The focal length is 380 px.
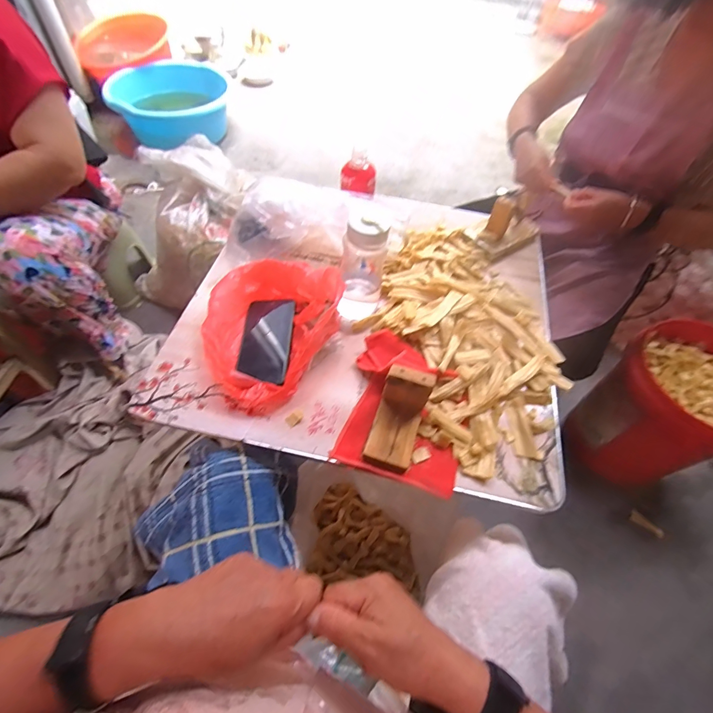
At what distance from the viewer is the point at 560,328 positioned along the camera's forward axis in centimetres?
83.2

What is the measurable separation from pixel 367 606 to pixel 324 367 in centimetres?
35.1

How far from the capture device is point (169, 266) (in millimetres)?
1165

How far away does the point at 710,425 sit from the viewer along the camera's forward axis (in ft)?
2.58

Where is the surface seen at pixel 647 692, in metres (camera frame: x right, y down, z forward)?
(0.602, 0.694, 0.789)

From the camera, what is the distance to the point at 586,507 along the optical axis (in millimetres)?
981

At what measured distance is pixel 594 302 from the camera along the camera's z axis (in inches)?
32.90

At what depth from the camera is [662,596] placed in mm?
880

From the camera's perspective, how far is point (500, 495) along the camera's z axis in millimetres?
499

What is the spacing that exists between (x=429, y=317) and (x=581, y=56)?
0.72 m

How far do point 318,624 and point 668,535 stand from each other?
1.13 meters

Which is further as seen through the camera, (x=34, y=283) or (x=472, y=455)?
(x=34, y=283)

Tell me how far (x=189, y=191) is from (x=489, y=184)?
163.7 cm

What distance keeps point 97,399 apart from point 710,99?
141.0 centimetres

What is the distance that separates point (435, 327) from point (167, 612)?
0.48 meters

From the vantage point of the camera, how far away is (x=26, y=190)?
2.462ft

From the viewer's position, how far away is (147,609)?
0.27 m

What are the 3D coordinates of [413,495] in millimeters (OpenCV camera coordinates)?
(95, 235, 643)

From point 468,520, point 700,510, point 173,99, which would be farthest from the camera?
point 173,99

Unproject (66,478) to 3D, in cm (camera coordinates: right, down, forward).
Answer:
(-64.3, 27.0, 84.7)

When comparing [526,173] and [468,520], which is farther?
[526,173]

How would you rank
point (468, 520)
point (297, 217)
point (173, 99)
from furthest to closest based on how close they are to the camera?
point (173, 99) → point (297, 217) → point (468, 520)

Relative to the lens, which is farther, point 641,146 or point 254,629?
point 641,146
